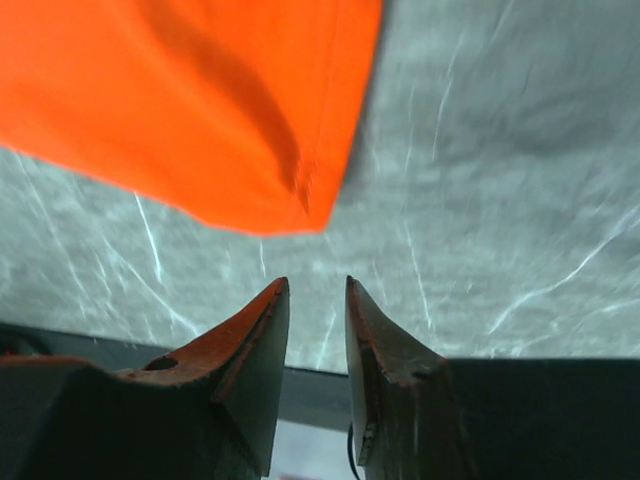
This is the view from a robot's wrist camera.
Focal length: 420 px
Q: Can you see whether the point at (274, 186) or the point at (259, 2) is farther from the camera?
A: point at (274, 186)
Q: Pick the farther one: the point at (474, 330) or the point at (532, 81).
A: point at (474, 330)
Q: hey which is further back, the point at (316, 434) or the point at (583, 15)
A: point at (316, 434)
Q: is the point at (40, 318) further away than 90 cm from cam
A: No
